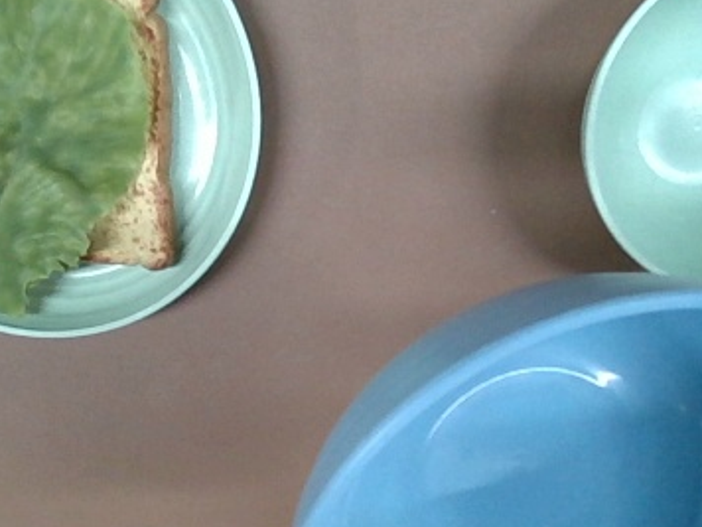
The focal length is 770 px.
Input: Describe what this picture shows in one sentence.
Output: A brown surface holds a pale green plate with a slice of bread and a lettuce leaf, a pale green bowl and a blue bowl, all partly cut off by the edges of the picture.
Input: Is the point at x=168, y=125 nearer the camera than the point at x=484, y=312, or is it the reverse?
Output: point at x=484, y=312
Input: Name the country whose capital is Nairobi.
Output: Kenya
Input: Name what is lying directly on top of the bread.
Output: a green lettuce leaf
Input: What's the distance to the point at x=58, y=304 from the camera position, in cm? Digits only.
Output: 35.9
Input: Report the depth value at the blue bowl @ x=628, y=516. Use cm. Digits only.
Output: 19.4
